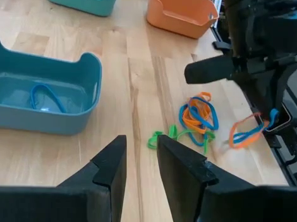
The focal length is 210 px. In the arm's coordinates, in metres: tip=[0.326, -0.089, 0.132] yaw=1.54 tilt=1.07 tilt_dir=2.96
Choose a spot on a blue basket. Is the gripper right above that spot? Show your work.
Blue basket: at (20, 85)
Where the gripper would land: (98, 212)
Gap right in the picture ≈ -0.119 m
Gap up in the picture ≈ 0.147 m
Picture right, in the arm's axes = (cos(yaw), sin(yaw)) = (cos(1.54), sin(1.54)) = (0.031, 1.000)
Picture up, in the arm's axes = (-sin(yaw), cos(yaw)) = (-1.000, 0.031)
Move = gap right × picture right + gap up × picture up = -0.119 × (0.031, 1.000) + 0.147 × (-1.000, 0.031) = (-0.151, -0.114) m
Goal = tip + move = (0.326, -0.089) + (-0.151, -0.114) = (0.175, -0.203) m
Length of the move = √((-0.151)² + (-0.114)²) = 0.189 m
Lined up (within 0.02 m)? 0.189 ≥ 0.02, so no
